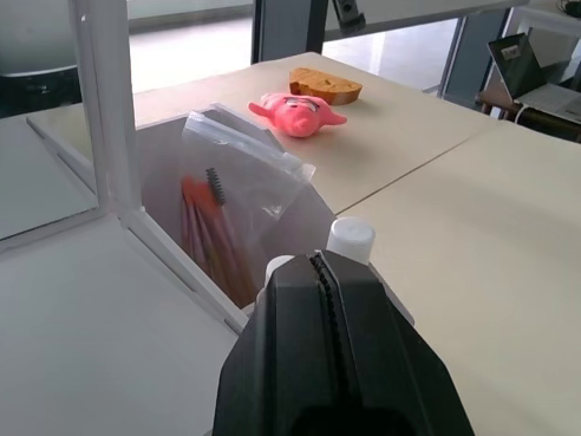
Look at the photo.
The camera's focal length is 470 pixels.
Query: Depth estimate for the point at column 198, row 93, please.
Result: ~677 millimetres.
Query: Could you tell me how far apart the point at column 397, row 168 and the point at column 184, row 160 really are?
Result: ~318 millimetres.
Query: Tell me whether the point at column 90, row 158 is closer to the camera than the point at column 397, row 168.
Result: Yes.
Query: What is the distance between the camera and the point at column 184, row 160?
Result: ~307 millimetres.
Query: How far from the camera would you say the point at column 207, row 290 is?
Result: ~189 millimetres.
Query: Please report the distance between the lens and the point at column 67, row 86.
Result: ~177 millimetres.
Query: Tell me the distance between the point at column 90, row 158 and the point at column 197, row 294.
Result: ~77 millimetres.
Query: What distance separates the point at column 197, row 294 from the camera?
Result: ~190 millimetres.
